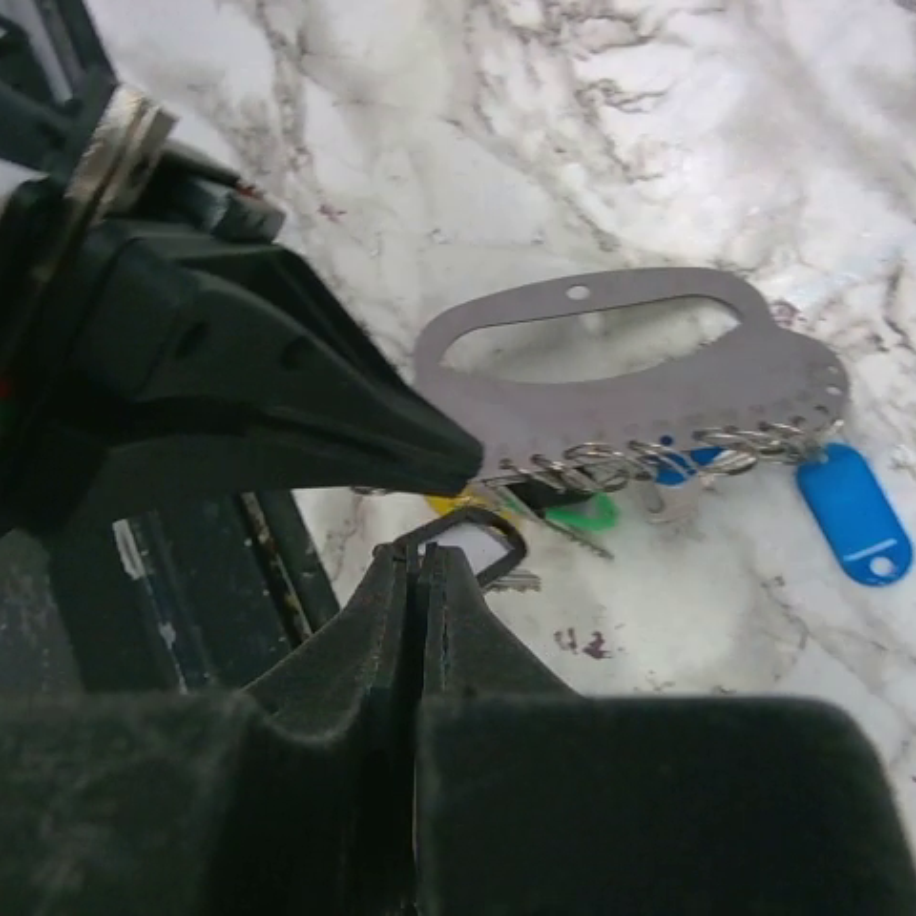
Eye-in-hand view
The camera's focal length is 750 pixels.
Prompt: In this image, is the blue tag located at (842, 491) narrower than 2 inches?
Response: Yes

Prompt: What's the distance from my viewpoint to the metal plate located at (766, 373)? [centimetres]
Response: The estimated depth of the metal plate located at (766, 373) from the camera is 24.0 centimetres.

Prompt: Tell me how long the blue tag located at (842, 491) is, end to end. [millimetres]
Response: Based on the photo, the length of the blue tag located at (842, 491) is estimated at 45 millimetres.

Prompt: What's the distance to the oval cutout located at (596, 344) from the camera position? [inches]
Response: The camera is separated from the oval cutout located at (596, 344) by 11.2 inches.

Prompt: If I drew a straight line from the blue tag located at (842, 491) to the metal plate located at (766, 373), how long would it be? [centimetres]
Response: The 3D distance between the blue tag located at (842, 491) and the metal plate located at (766, 373) comes to 4.6 centimetres.

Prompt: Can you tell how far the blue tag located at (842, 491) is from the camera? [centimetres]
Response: The depth of the blue tag located at (842, 491) is 24.2 centimetres.

